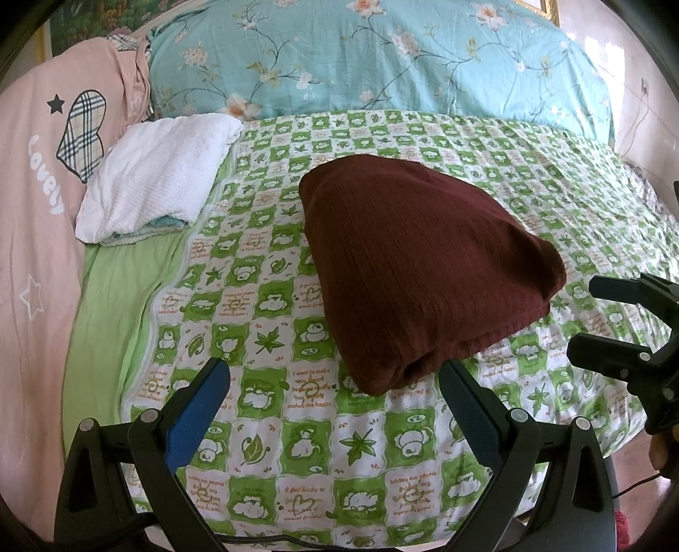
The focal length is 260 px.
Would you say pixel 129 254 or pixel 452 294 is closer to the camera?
pixel 452 294

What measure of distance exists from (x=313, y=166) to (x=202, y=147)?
0.216m

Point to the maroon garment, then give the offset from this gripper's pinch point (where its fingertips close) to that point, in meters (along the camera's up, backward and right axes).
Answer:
(420,272), offset (0.044, -0.043, 0.059)

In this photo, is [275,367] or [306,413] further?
[275,367]

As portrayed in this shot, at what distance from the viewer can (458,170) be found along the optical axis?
0.398 metres

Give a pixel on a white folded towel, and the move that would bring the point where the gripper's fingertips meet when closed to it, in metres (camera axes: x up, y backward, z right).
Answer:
(157, 178), offset (0.221, -0.223, -0.309)

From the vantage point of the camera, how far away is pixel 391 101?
0.480m

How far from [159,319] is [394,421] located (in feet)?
0.836

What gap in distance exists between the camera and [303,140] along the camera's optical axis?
1.515 feet

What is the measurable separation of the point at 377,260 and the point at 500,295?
10.1 centimetres

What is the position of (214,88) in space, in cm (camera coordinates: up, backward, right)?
(45.1, -42.6, -27.6)

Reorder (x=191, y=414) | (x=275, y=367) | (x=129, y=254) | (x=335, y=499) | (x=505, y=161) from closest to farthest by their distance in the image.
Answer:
(x=191, y=414), (x=335, y=499), (x=275, y=367), (x=129, y=254), (x=505, y=161)

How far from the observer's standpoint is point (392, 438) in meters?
0.166

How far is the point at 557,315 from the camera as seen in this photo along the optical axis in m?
0.211

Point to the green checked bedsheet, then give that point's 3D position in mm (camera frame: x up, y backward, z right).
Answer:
[297,446], at (-119, -168, -28)

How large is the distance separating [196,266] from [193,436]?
269mm

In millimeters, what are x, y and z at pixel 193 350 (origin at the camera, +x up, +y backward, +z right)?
(-62, -223, -137)

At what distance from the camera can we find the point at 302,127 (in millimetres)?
484

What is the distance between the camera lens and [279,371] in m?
0.208

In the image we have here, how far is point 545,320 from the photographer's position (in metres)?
0.211
